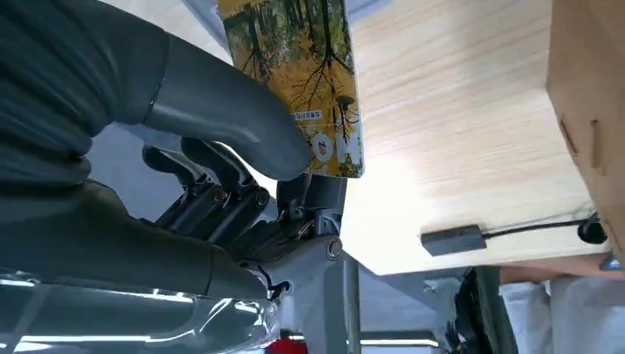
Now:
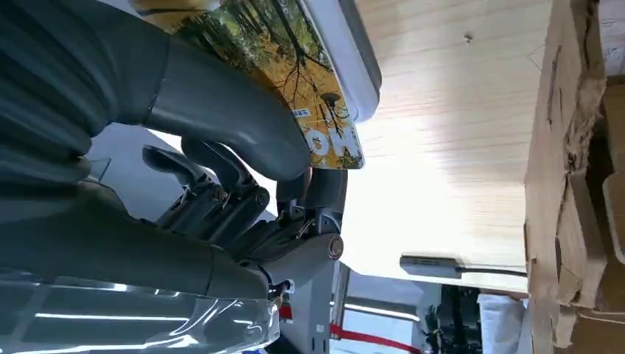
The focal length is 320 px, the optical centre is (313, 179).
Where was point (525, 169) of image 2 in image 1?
[546, 68]
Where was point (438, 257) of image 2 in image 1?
[459, 227]
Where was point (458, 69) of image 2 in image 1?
out of view
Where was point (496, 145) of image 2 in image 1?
[515, 40]
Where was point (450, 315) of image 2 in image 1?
[470, 326]
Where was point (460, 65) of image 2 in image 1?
out of view
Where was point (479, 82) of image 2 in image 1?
out of view
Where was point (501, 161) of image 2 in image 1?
[521, 62]
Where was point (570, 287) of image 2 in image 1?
out of view
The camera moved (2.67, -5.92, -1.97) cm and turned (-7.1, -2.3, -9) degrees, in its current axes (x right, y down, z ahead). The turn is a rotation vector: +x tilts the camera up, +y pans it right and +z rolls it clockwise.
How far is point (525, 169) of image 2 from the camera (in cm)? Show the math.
Same point in image 1: (546, 68)
Lens distortion: small
With the camera's turn undone = (546, 68) rotated by (7.1, 2.3, 9) degrees = (597, 60)
Shift in y = 60 - 169 = -109 px
Pixels from centre = 60 - 179 = -119 px
Depth = (focal length × move down - pixels from centre × move ahead) / shift = (320 × (-5.92) - (-119) × (-1.97)) / (-109) = (-1894.4 - 234.43) / (-109) = -2128.83 / (-109) = 19.5 cm
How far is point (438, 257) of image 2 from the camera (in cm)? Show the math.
Same point in image 1: (459, 227)
Lens distortion: small
With the camera's turn undone = (459, 227) rotated by (7.1, 2.3, 9) degrees = (466, 211)
Shift in y = 211 - 257 = -46 px
Pixels from centre = 211 - 179 = 32 px
Depth = (focal length × move down - pixels from centre × move ahead) / shift = (320 × (-5.92) - 32 × (-1.97)) / (-46) = (-1894.4 - (-63.04)) / (-46) = -1831.36 / (-46) = 39.8 cm
